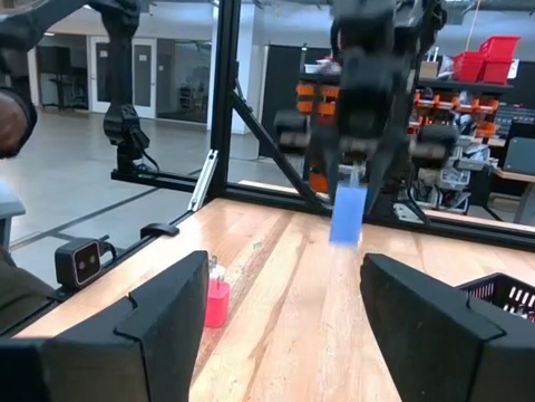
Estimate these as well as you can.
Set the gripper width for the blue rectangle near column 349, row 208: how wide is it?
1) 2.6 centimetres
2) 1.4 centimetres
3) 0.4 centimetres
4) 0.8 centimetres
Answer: 1
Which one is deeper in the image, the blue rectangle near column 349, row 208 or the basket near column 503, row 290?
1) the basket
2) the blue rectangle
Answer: 1
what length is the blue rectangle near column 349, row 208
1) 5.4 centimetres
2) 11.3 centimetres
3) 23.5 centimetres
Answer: 1
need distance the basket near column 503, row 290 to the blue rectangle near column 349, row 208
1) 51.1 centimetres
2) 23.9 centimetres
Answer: 2
